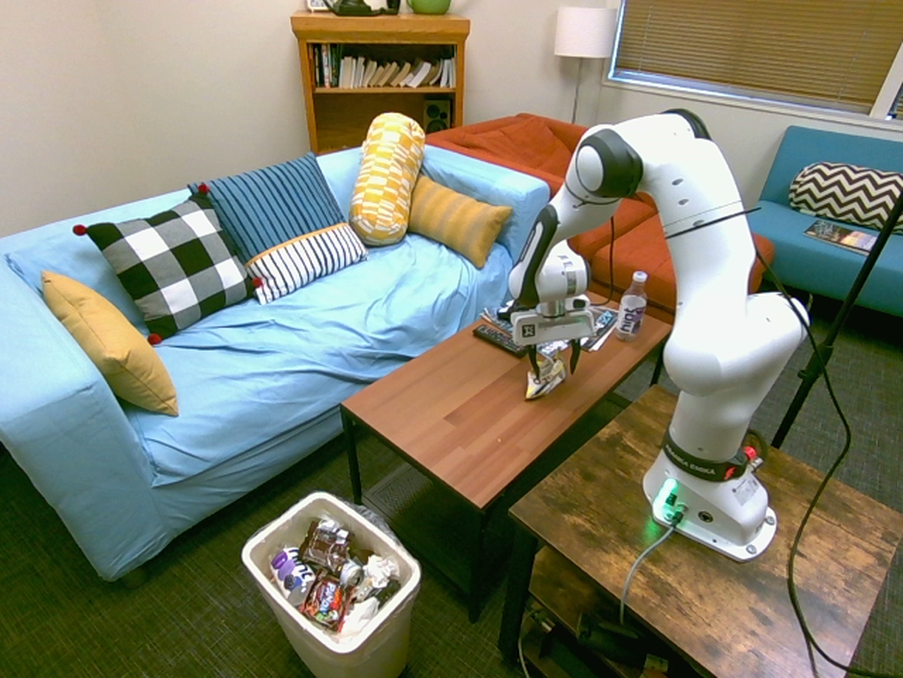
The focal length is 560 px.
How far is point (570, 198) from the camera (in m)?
1.03
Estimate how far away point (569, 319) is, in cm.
134.8
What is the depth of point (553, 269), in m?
1.19
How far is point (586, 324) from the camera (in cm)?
135.1
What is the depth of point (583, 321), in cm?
135.0
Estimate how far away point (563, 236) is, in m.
1.07
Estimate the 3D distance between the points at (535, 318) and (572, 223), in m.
0.34
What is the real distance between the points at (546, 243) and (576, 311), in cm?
29.6
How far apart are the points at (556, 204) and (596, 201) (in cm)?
8.4
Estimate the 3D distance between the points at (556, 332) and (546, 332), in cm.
2.4
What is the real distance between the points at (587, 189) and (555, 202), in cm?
8.7
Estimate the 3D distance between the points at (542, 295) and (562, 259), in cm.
9.6
